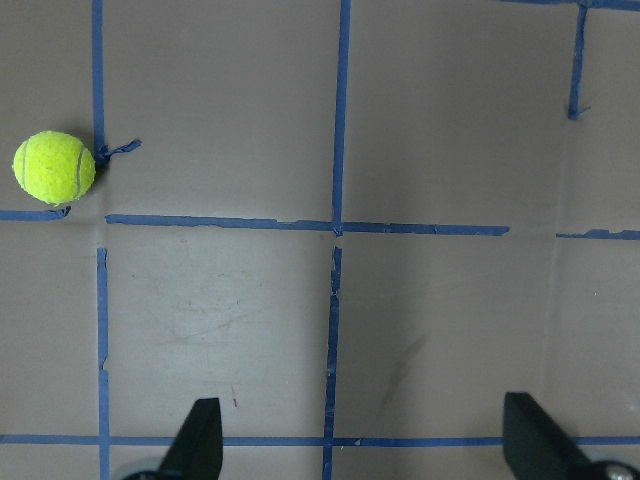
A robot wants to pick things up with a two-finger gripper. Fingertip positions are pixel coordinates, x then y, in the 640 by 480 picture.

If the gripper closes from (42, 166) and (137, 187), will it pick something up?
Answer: No

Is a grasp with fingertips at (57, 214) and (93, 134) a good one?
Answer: Yes

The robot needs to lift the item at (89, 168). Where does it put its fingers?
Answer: [[60, 120], [60, 213]]

